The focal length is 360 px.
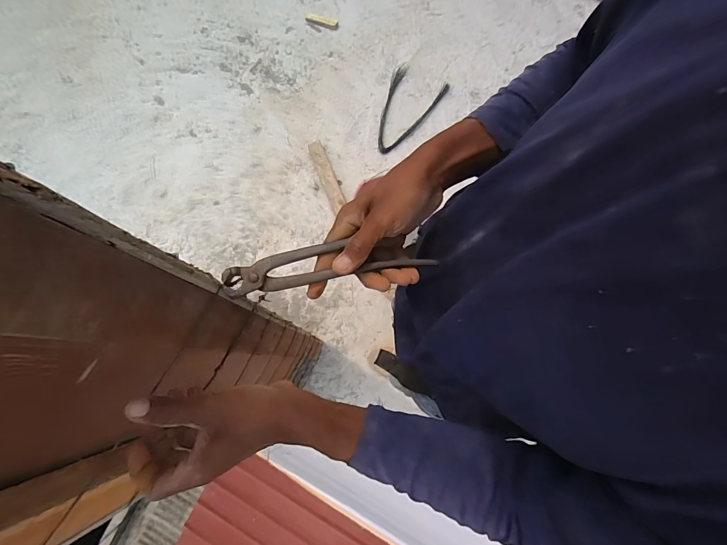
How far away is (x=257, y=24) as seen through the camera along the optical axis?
69.33 inches

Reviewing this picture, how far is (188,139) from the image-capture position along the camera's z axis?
1570mm

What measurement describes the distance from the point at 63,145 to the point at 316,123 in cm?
104.0

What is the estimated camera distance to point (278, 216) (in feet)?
4.939

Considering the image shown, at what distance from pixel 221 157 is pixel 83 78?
68.0cm

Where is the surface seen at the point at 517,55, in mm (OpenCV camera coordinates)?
(736, -1037, 1726)

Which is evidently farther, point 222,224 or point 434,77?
point 434,77

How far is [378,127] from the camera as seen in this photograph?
1641mm

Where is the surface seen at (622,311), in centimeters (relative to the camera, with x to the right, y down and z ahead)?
(13.3, 2.0, 18.6)

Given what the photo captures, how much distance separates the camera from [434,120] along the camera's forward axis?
1.655m

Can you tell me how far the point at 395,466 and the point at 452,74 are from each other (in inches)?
72.15

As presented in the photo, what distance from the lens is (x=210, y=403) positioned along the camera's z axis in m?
0.303

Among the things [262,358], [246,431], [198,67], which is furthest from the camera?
[198,67]

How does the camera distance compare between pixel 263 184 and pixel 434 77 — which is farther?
pixel 434 77

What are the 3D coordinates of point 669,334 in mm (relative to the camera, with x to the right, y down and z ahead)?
(139, 28, 165)

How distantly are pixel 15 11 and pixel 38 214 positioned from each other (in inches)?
86.51

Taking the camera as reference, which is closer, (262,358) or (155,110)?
(262,358)

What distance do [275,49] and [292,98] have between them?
278 millimetres

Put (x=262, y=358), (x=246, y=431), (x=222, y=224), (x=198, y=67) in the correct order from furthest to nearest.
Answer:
(x=198, y=67), (x=222, y=224), (x=262, y=358), (x=246, y=431)

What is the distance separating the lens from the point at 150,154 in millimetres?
1524

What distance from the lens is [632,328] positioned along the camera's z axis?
0.594 ft

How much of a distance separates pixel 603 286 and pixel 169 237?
60.72 inches

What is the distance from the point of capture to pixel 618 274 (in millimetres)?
189
